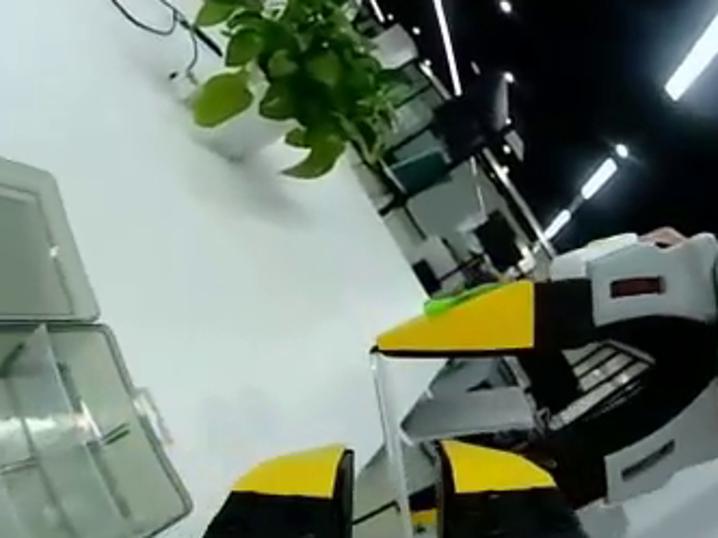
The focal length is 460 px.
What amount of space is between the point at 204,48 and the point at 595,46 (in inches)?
146.14

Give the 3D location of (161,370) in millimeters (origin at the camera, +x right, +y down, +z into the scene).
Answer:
(-149, 77, 314)

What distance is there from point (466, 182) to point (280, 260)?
211.11 inches

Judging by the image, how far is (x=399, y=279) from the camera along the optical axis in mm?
1432

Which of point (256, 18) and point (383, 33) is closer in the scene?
point (256, 18)

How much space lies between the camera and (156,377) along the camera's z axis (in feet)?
1.00

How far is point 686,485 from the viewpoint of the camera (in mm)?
1769

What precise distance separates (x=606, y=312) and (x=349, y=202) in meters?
1.30

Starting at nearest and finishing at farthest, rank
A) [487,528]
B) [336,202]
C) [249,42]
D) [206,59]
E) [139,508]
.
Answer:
1. [487,528]
2. [139,508]
3. [249,42]
4. [206,59]
5. [336,202]

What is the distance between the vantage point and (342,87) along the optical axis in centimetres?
59.3

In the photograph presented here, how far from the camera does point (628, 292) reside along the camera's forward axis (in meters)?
0.13

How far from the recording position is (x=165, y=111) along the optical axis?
546 mm

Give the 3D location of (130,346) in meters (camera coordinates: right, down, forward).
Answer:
(-0.165, 0.057, 0.297)

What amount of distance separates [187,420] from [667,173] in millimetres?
4352

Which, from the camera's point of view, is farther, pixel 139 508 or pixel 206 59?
pixel 206 59

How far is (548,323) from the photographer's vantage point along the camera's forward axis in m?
0.13

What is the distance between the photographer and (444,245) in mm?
5641
